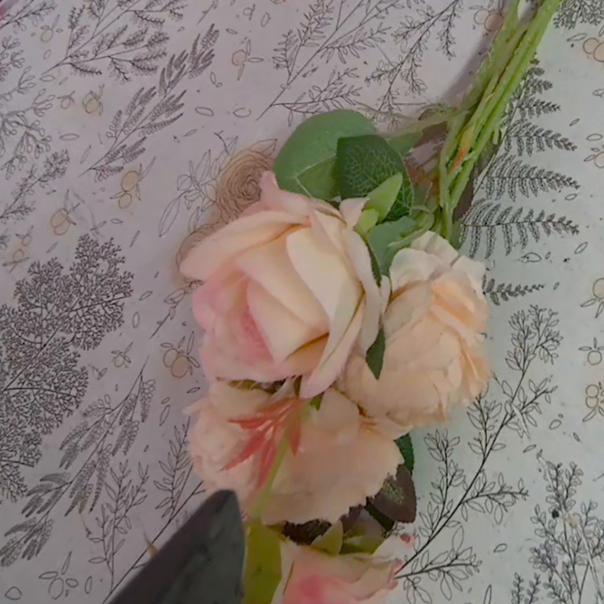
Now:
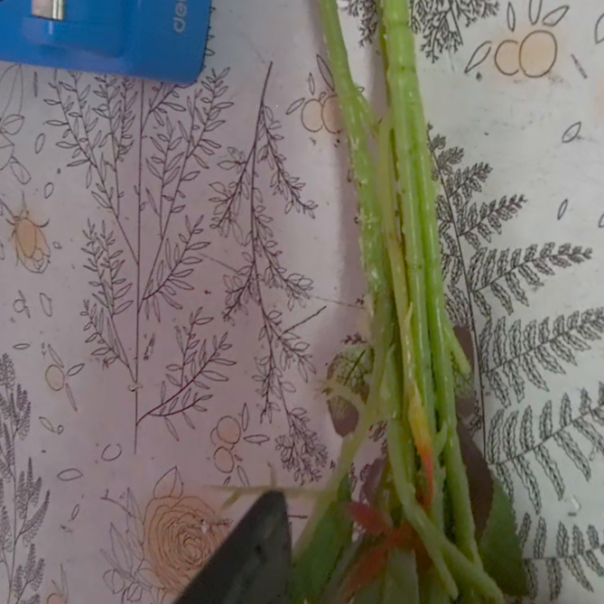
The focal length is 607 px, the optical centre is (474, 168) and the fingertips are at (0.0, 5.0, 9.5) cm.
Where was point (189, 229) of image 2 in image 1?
[378, 29]
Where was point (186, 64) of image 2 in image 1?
out of view
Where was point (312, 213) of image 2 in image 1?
[450, 57]
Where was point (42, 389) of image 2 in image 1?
[225, 59]
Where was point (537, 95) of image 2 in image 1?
[593, 68]
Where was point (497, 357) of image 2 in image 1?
[499, 172]
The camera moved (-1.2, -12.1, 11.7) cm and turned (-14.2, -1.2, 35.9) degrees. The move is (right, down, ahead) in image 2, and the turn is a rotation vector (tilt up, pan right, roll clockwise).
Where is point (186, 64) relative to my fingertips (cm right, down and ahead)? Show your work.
Match in image 1: out of view, so can't triangulate
Depth ≈ 17.6 cm
Right of the camera ≈ -8.3 cm
Down from the camera ≈ -2.8 cm
Offset = (right, down, depth) - fingertips = (-8.3, -2.8, 17.6) - (0.0, 5.0, 9.5) = (-8.3, -7.8, 8.1) cm
Between the fingers? no
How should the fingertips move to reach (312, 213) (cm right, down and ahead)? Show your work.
Match in image 1: (450, 57)
Lens distortion: small
With the camera's turn undone = (450, 57) rotated by (14.2, 1.2, -35.9) degrees = (348, -63)
Parallax in y = -63 - 213 = -276 px
Pixels from centre = -63 - 168 = -231 px
Depth = (focal length · move down - pixels from centre · move ahead) / parallax = (607 · (-12.1) - (-231) · 11.7) / (-276) = (-7344.7 - (-2702.7)) / (-276) = -4642 / (-276) = 16.8 cm
Right of the camera = (x - centre x) · depth / focal length = (312 - 474) · 16.8 / 607 = -4.5 cm
Down from the camera = (y - centre y) · depth / focal length = (213 - 168) · 16.8 / 607 = 1.2 cm
Offset = (right, down, depth) - fingertips = (-4.5, 1.2, 16.8) - (0.0, 5.0, 9.5) = (-4.5, -3.8, 7.3) cm
Between the fingers? no
